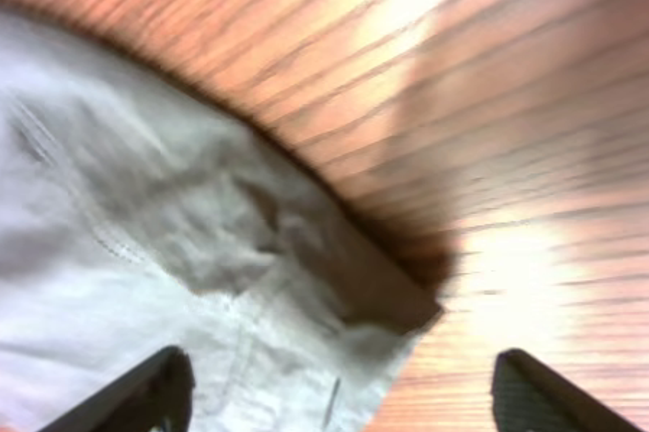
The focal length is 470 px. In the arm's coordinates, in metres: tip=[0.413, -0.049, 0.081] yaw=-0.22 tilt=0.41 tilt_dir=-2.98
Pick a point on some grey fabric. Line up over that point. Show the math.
Grey fabric: at (192, 229)
Going straight down, the gripper lands at: (437, 175)
Offset right in the picture ~ -0.087 m
Offset up in the picture ~ -0.029 m
Picture right, in the arm's axes = (cos(yaw), sin(yaw)) = (cos(-0.22), sin(-0.22)) = (0.976, -0.218)
Picture up, in the arm's axes = (-sin(yaw), cos(yaw)) = (0.218, 0.976)
Move = offset right * picture right + offset up * picture up = -0.087 * (0.976, -0.218) + (-0.029) * (0.218, 0.976) = (-0.091, -0.009) m
New position = tip + move = (0.413, -0.049) + (-0.091, -0.009) = (0.322, -0.058) m
Distance to move = sqrt((-0.091)**2 + (-0.009)**2) = 0.091 m
Lined up already (within 0.02 m)? 0.091 >= 0.02, so no
